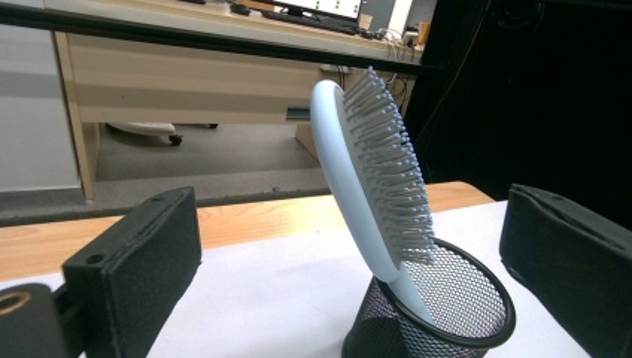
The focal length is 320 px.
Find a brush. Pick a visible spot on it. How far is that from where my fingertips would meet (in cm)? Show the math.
Where the fingertips would meet: pixel (344, 200), depth ≈ 11.4 cm
Brush: pixel (367, 157), depth ≈ 14.5 cm
Ahead = object depth - fingertip depth = 14.5 - 11.4 = 3.1 cm
Right of the fingertips ≈ 1.3 cm
Down from the fingertips ≈ -1.7 cm
Total distance = √(ahead² + right² + down²) = √(3.1² + 1.3² + (-1.7)²) = 3.8 cm
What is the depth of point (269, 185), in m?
1.639
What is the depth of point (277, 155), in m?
1.943
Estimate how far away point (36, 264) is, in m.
0.289
